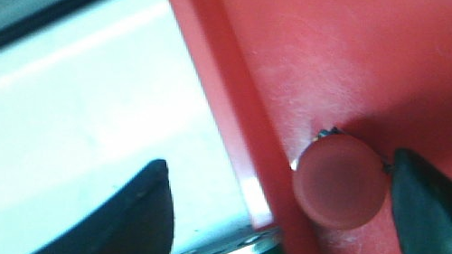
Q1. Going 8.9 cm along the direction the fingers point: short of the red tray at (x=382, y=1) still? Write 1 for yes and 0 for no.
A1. 1

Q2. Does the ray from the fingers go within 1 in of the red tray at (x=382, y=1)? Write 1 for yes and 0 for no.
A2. 0

